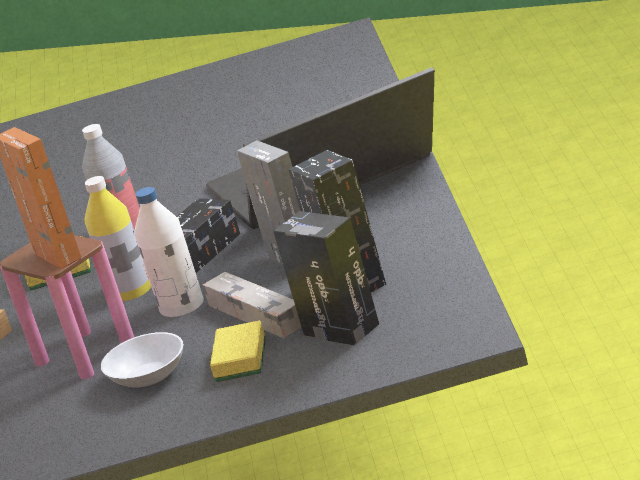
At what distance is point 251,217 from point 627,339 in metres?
1.214

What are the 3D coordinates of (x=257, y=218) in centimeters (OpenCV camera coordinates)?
(-9.6, -3.3, 319.0)

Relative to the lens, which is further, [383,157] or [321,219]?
[383,157]

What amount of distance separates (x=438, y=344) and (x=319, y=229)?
228 millimetres

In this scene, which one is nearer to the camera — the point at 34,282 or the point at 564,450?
the point at 34,282

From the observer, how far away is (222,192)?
3.469 m

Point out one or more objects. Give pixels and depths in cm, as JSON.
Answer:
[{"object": "laptop", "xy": [354, 133], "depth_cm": 327.4}]

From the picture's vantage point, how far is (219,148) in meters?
3.674

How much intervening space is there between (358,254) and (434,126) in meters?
2.595

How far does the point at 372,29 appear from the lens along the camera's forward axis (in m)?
4.012

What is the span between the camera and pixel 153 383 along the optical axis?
294.3 centimetres

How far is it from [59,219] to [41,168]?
0.082 meters

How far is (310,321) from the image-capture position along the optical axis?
9.661ft

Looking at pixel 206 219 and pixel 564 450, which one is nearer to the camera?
pixel 206 219

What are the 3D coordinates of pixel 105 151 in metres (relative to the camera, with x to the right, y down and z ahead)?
(-0.348, -0.144, 3.360)

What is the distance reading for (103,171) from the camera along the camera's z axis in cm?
335.7

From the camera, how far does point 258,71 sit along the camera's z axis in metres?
3.966

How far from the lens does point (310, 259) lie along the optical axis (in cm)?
287.6
